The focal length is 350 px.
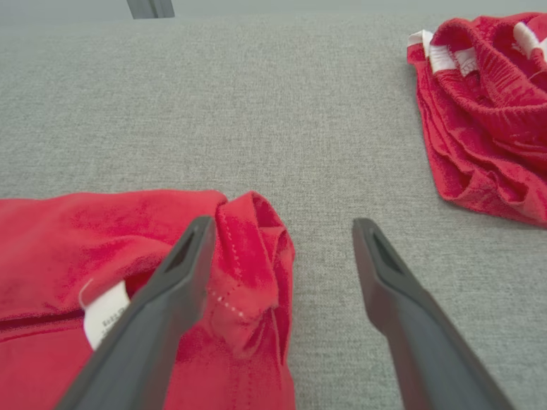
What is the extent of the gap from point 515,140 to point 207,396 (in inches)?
7.03

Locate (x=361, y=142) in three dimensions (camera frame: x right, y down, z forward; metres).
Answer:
(0.051, -0.036, 0.203)

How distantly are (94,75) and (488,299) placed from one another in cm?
28.1

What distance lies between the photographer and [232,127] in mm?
213

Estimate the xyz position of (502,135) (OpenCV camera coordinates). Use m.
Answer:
(0.114, -0.034, 0.174)

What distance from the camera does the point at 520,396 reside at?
129 millimetres

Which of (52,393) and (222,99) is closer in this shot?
(52,393)

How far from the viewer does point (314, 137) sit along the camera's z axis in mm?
206

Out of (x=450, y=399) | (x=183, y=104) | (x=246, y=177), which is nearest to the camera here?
(x=450, y=399)

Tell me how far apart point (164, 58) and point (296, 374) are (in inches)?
9.36

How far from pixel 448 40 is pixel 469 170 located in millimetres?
98

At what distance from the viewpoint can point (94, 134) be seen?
0.696ft

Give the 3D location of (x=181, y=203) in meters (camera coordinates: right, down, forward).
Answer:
(-0.035, 0.000, 0.133)

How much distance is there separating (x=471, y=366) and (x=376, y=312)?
25mm

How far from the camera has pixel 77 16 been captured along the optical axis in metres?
0.599

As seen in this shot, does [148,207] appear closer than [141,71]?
Yes

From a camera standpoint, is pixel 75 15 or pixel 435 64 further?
pixel 75 15

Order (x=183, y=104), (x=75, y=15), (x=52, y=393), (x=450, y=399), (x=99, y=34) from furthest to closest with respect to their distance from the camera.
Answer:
1. (x=75, y=15)
2. (x=99, y=34)
3. (x=183, y=104)
4. (x=52, y=393)
5. (x=450, y=399)

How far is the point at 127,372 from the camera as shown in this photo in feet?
0.200

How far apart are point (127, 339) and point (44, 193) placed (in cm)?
15.7

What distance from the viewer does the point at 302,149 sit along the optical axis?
0.657 ft

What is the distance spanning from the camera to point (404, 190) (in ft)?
0.599

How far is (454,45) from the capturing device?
21.6 centimetres
